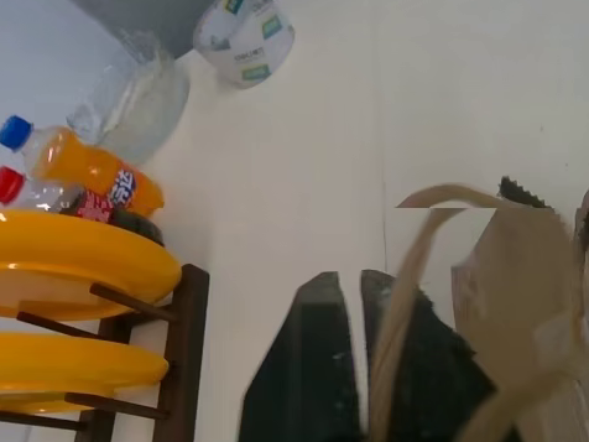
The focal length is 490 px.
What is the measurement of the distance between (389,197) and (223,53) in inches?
9.62

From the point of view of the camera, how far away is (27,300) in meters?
0.37

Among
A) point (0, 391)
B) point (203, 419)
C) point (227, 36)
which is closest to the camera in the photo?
point (0, 391)

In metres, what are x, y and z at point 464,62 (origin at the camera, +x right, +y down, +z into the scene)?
(0.122, -0.114, 0.349)

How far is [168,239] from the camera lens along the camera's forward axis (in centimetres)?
47.4

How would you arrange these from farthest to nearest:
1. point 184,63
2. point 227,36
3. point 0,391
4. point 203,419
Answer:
point 184,63
point 227,36
point 203,419
point 0,391

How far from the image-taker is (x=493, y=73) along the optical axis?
32.9 cm

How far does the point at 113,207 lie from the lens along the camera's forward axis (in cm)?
43.4

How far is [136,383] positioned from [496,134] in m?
0.29

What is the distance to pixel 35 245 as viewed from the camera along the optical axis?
29.6cm

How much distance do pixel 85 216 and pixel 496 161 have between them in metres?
0.31

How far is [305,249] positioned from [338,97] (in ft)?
0.46

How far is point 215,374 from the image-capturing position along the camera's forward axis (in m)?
0.36

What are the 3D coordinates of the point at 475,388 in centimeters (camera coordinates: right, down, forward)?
(2.5, 2.3, 6.5)

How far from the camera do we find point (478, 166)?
30.3cm

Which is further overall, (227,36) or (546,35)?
(227,36)

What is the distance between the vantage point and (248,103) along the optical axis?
0.50 metres

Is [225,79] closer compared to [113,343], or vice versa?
[113,343]

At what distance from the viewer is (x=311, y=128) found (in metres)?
0.42

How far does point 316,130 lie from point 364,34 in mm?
100

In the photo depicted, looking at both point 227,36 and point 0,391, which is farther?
point 227,36

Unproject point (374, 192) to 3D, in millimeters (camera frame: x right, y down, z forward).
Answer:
(57, -20, 346)

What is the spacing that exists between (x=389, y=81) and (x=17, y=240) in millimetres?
286
